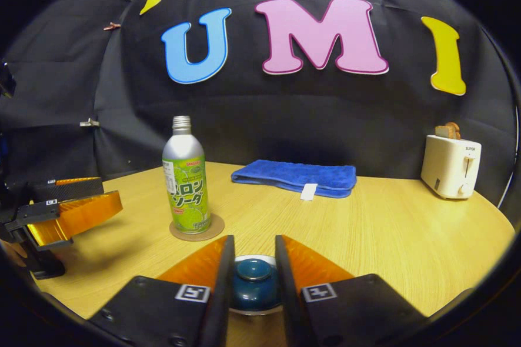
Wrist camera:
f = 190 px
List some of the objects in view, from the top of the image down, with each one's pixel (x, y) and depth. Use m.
- blue letter U: [181, 70], 0.646 m
- green bottle: [183, 156], 0.241 m
- blue towel: [331, 181], 0.469 m
- brown round coaster: [217, 224], 0.308 m

